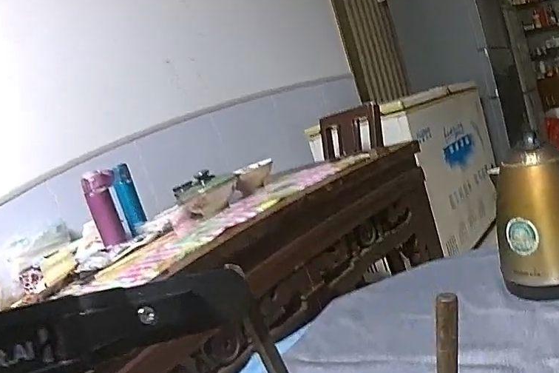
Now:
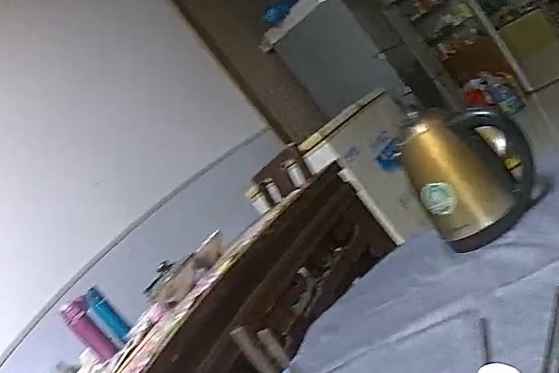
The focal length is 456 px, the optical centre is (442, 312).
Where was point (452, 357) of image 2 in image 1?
out of view
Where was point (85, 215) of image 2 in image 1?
[143, 88]
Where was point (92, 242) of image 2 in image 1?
[139, 117]
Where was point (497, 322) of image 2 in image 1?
out of view
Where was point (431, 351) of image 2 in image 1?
out of view
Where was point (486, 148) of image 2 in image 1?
out of view
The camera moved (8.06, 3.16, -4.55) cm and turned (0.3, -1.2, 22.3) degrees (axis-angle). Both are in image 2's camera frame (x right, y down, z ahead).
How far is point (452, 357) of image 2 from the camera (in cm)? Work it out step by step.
Same point in image 1: out of view, so can't triangulate
Depth by eye ≈ 52.0 cm
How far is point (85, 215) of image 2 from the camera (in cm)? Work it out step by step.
Same point in image 1: (143, 88)
Lens distortion: too large to triangulate
Depth by eye ≈ 137.3 cm
